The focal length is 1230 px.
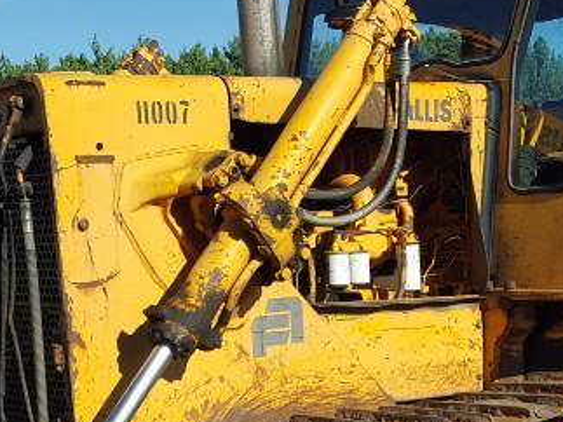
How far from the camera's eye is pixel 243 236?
3.95 m

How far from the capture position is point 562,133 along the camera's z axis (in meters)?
4.91

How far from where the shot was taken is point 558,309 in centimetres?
508

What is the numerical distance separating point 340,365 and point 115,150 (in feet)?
3.74

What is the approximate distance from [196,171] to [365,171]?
880mm

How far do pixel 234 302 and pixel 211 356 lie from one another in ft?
0.73

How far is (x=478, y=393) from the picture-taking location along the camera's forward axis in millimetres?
4715

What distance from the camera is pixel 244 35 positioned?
5909 mm

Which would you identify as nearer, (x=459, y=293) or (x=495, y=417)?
(x=495, y=417)

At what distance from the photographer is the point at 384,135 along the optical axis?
4562 millimetres

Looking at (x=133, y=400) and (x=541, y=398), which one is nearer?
(x=133, y=400)

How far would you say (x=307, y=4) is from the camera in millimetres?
6212

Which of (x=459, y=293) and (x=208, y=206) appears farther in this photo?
(x=459, y=293)

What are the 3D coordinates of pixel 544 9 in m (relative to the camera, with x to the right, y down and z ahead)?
(1.06, -0.80, 4.99)

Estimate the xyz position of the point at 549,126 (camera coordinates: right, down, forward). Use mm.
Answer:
(1078, -336, 4954)

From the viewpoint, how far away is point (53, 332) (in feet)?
13.1

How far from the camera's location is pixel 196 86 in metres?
4.22

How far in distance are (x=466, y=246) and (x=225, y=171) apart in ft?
4.47

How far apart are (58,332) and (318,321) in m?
0.95

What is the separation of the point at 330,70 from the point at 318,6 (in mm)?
1928

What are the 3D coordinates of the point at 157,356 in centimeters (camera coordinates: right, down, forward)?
(-37, 44, 369)
